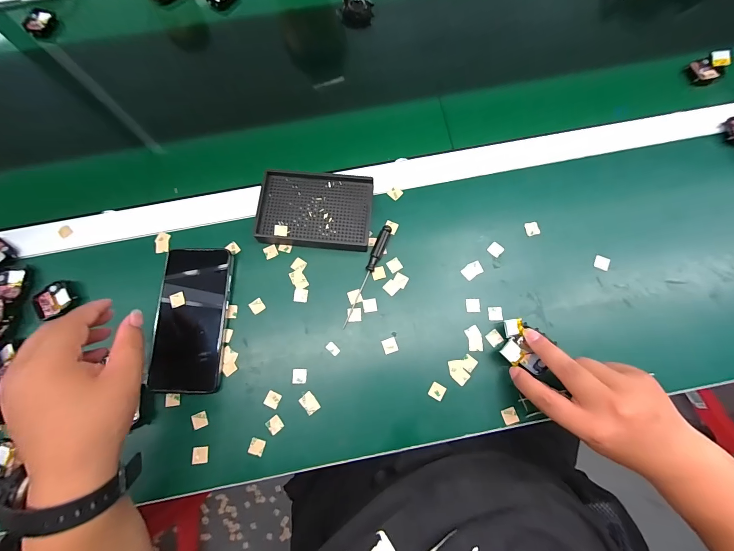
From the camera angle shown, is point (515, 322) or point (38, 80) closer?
point (515, 322)

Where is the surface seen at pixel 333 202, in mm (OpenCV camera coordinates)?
(-41, -91, 386)

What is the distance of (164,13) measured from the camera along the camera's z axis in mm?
492

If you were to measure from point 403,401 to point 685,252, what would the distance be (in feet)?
1.283

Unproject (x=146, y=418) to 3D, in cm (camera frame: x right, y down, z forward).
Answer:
(-24.1, 15.7, 34.1)

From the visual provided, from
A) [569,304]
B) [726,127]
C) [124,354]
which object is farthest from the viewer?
[726,127]

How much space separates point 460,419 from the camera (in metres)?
0.337

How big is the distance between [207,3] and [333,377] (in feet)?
1.989

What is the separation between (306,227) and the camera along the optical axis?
1.243 ft

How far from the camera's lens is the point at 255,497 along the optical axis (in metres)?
0.949

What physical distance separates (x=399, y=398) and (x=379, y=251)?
169mm

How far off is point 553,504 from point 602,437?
93mm

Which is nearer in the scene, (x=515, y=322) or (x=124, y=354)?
(x=124, y=354)

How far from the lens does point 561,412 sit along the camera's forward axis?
0.927ft

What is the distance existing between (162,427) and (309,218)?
28.8cm

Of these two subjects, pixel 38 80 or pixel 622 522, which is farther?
pixel 38 80

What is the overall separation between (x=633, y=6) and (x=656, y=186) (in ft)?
3.356

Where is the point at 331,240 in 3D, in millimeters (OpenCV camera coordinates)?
(-43, -42, 375)

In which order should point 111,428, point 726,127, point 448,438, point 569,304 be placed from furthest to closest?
1. point 726,127
2. point 569,304
3. point 448,438
4. point 111,428

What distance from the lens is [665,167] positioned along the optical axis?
0.407 meters

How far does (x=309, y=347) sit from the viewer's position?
35.9cm

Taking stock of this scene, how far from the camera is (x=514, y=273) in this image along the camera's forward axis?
14.78 inches

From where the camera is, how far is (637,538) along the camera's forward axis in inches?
13.97
